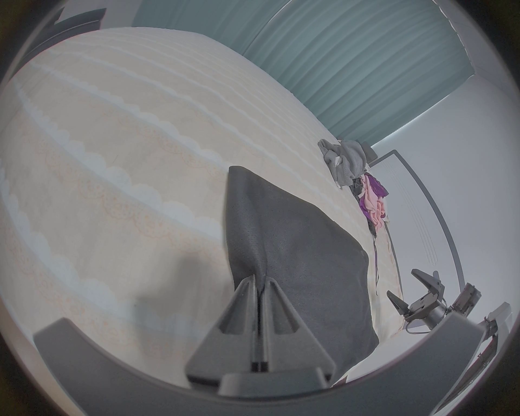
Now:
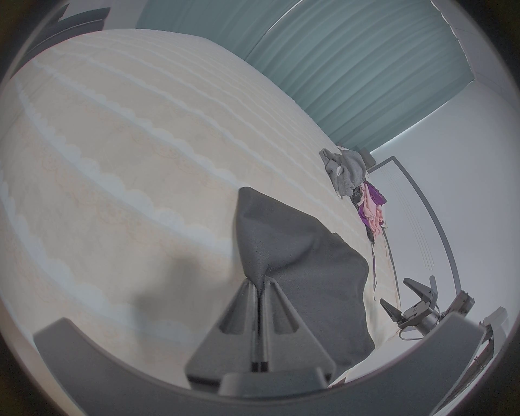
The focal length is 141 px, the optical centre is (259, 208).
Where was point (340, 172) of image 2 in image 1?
[339, 162]
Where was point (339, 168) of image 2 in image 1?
[338, 158]
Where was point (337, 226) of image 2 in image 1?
[336, 215]
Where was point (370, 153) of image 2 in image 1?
[371, 147]
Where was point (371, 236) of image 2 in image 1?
[373, 228]
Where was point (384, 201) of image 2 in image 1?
[386, 193]
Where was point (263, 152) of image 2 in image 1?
[254, 136]
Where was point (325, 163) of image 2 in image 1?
[323, 153]
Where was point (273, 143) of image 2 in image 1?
[266, 129]
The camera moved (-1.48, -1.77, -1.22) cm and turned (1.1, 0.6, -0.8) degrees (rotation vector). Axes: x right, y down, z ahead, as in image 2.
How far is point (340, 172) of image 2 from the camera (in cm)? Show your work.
Match in image 1: (339, 162)
Lens distortion: too large to triangulate
Depth ≈ 42.3 cm
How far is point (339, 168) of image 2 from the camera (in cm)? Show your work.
Match in image 1: (338, 158)
Lens distortion: too large to triangulate
Depth ≈ 43.5 cm
